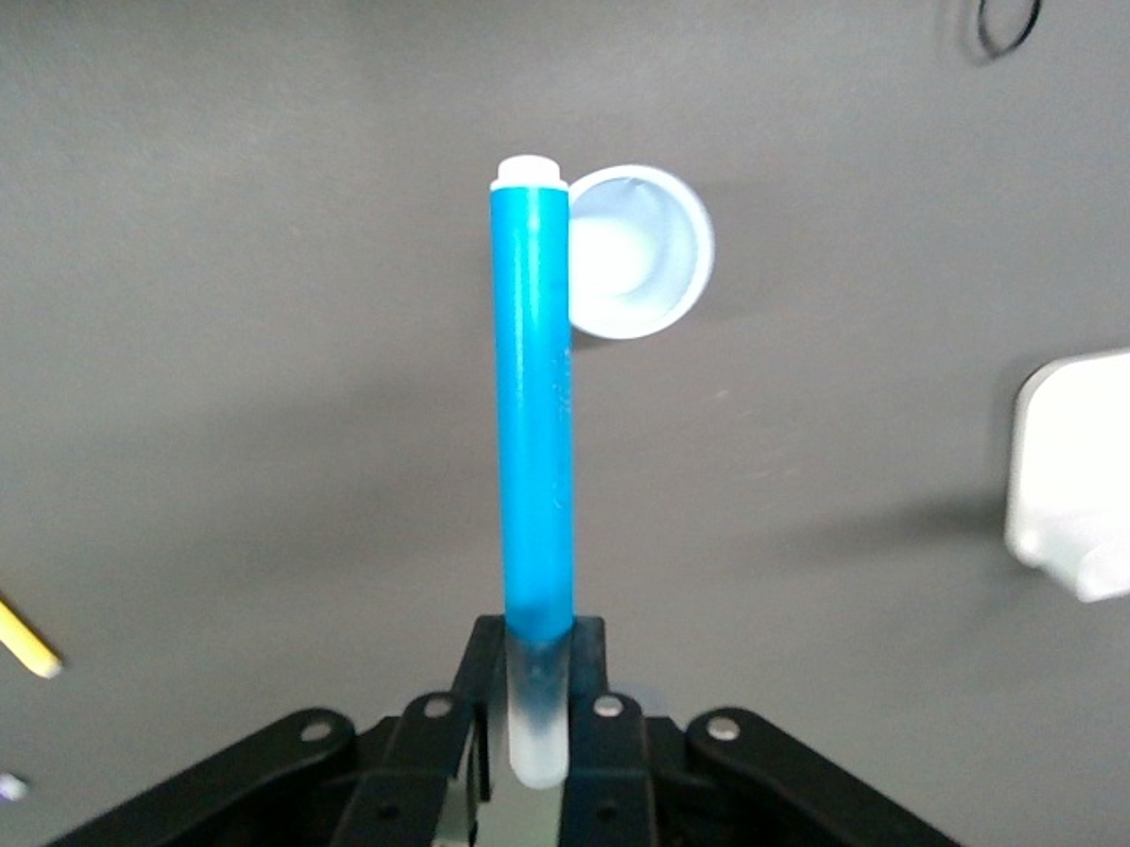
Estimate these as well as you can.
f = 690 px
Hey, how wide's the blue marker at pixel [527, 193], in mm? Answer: 14 millimetres
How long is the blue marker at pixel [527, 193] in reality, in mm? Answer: 135 millimetres
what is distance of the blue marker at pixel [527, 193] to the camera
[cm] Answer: 12.5 centimetres
